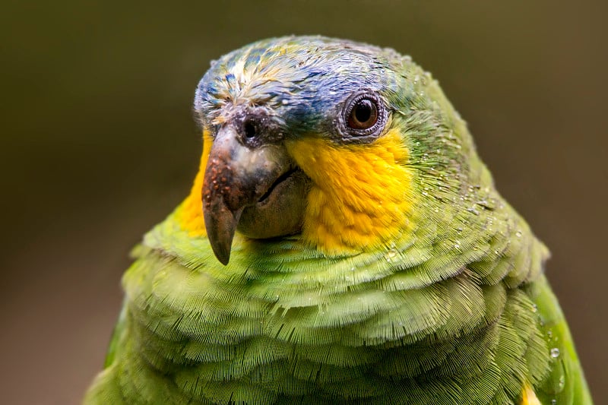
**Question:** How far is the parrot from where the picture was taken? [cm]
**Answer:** 19.2 centimetres

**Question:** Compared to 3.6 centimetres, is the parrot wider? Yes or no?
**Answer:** yes

